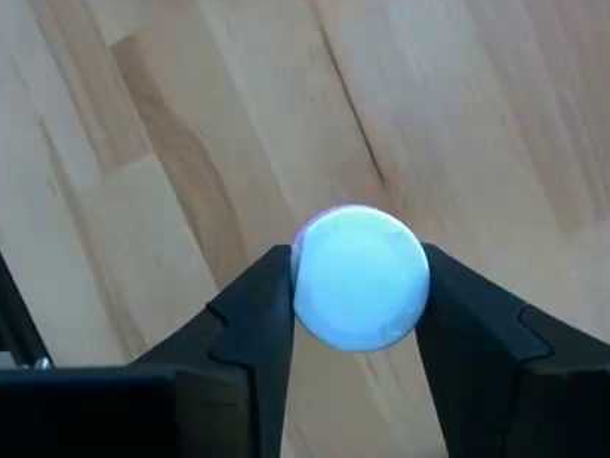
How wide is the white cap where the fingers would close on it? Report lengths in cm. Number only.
2.6

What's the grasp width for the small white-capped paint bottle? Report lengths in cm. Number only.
2.6

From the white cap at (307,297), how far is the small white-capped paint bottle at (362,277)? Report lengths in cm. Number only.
1.1

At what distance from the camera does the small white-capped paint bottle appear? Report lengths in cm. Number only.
8.9

